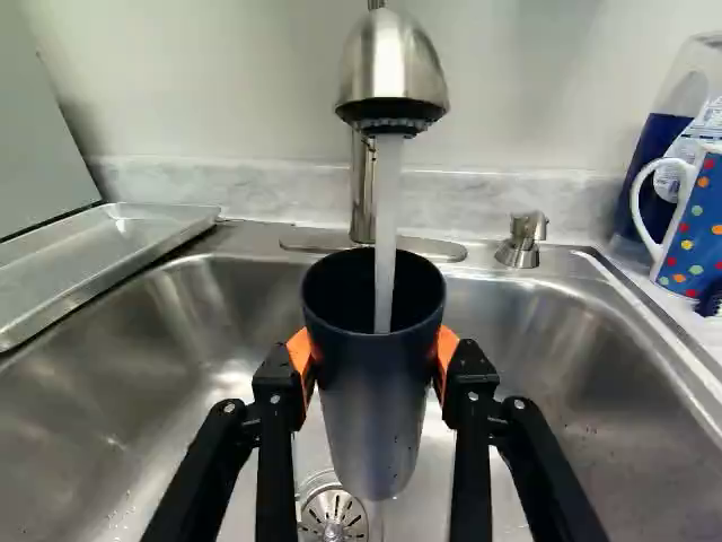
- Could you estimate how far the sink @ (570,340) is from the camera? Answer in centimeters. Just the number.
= 30.5
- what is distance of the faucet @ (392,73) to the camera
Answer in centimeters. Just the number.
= 9.9
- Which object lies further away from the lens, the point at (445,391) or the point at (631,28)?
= point at (631,28)
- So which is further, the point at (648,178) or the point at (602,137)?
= point at (602,137)
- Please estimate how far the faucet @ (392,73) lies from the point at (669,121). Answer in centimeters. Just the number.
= 35.4
